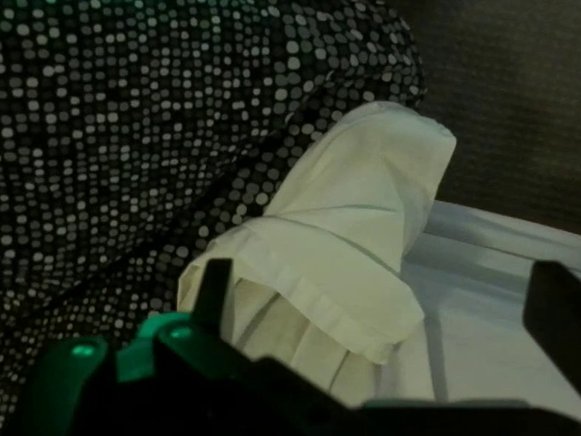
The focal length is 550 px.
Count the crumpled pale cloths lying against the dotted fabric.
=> There is one crumpled pale cloth.
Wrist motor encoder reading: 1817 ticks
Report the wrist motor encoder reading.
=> The wrist motor encoder reads 1817 ticks.
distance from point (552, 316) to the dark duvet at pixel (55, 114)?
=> roughly 25.7 cm
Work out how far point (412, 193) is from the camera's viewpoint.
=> roughly 38.6 cm
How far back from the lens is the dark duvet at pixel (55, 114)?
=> roughly 29.2 cm
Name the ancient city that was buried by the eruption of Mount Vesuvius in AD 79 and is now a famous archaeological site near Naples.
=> The city was Pompeii.
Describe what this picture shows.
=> A dimly lit view past dark gripper parts shows a crumpled pale cloth lying on white fabric, next to dark bedding covered in light dots.
